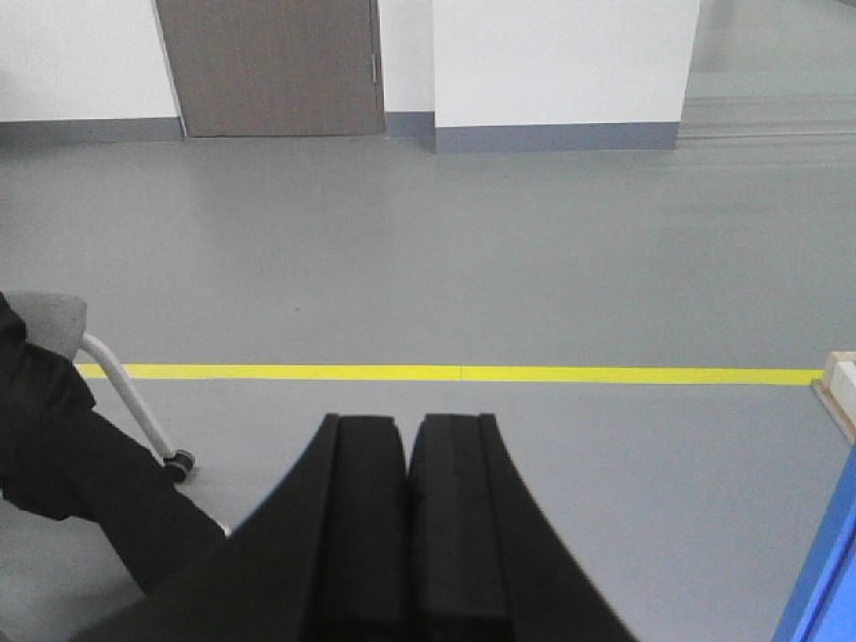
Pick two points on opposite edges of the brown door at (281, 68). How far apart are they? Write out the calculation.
True span ≈ 91.5 cm
Edges: (171, 68), (380, 68)
Span in pixels = 380 − 171 = 209 px
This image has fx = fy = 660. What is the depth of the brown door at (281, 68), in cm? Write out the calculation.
Depth = focal length × true span ÷ span in pixels = 660 × 91.5 ÷ 209 = 288.9 cm
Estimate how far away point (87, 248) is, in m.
2.187
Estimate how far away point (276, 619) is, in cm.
7.5
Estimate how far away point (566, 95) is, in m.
2.586
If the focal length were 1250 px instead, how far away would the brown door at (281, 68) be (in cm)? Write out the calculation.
Depth = focal length × true span ÷ span in pixels = 1250 × 91.5 ÷ 209 = 547.2 cm
